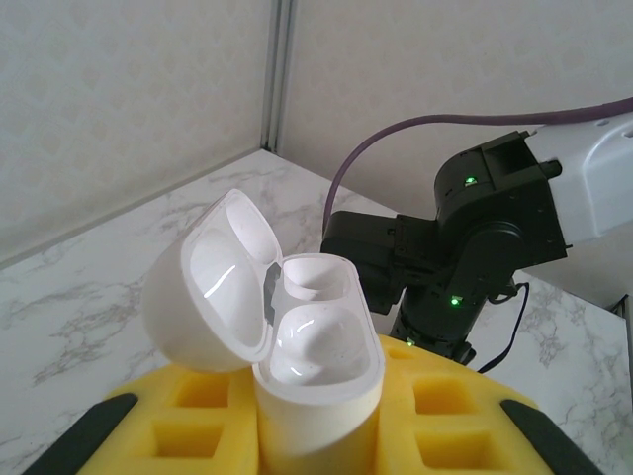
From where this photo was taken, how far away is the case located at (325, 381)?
about 6.3 cm
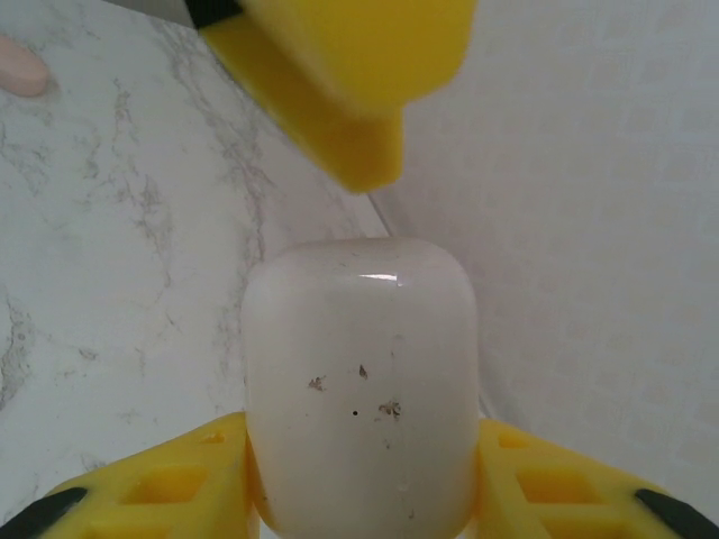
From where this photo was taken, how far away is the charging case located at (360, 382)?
about 7.4 cm
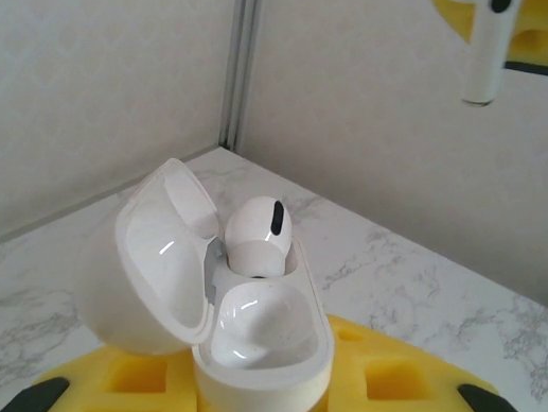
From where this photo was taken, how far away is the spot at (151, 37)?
about 59.7 cm
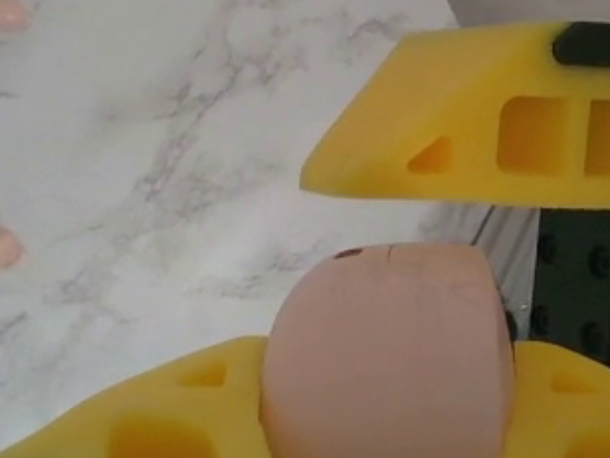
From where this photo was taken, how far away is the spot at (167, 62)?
about 41.5 cm
